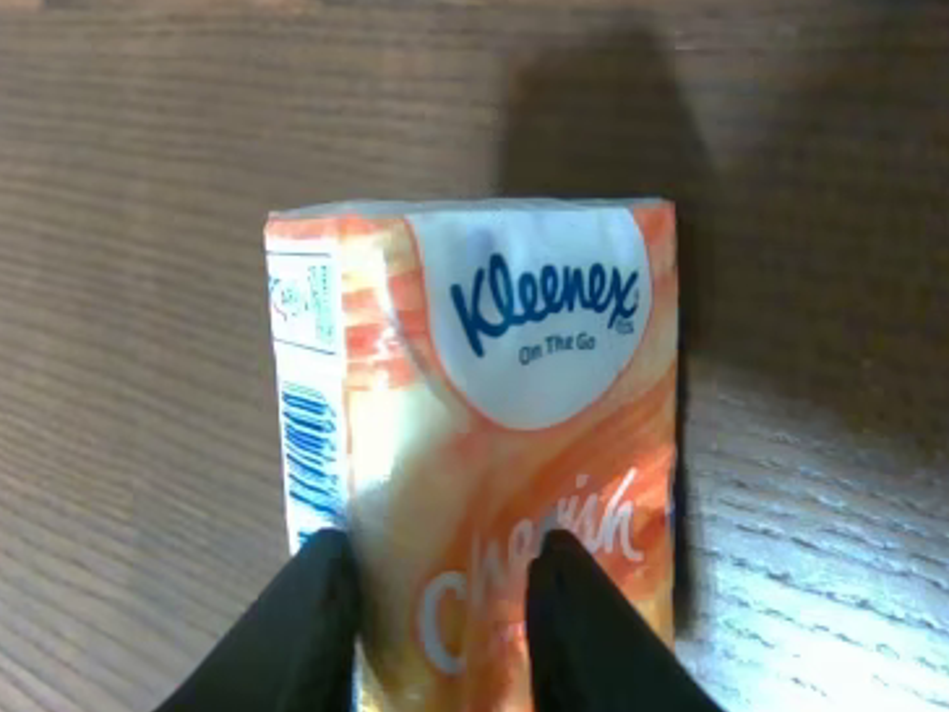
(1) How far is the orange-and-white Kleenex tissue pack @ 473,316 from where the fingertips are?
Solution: It's 3.1 centimetres.
